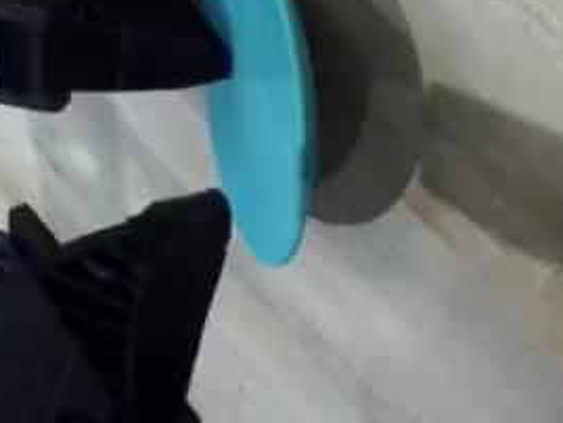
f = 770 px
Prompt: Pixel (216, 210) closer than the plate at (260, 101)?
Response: yep

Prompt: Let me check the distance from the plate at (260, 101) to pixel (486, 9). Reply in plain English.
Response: That's roughly 9.0 centimetres.

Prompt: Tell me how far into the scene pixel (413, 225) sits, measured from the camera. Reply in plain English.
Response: It's roughly 26.1 centimetres from the lens.

